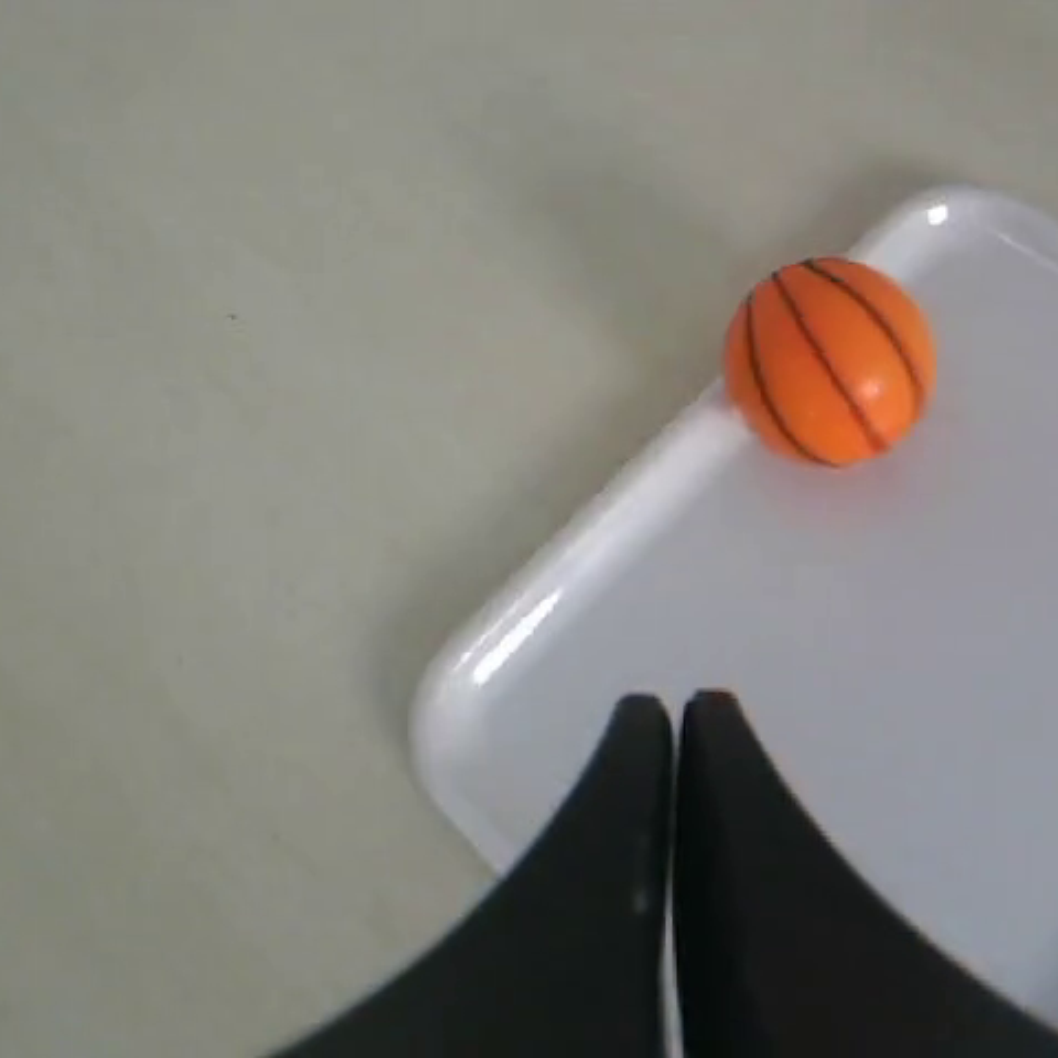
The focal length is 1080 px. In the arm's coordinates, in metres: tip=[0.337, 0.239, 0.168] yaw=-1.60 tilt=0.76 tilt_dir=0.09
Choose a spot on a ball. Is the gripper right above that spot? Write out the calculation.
Ball: pixel (832, 362)
Going straight down, the gripper lands at: (742, 867)
Error right in the picture ≈ 0.025 m
Error up in the picture ≈ 0.121 m
Picture right, in the arm's axes = (cos(yaw), sin(yaw)) = (cos(-1.60), sin(-1.60)) = (-0.029, -1.000)
Picture up, in the arm's axes = (-sin(yaw), cos(yaw)) = (1.000, -0.029)
Move = error right · picture right + error up · picture up = 0.025 · (-0.029, -1.000) + 0.121 · (1.000, -0.029) = (0.120, -0.029) m
Goal = tip + move = (0.337, 0.239) + (0.120, -0.029) = (0.457, 0.210) m
Distance to move = √(0.120² + (-0.029)²) = 0.123 m
Lined up (within 0.02 m)? 0.123 ≥ 0.02, so no
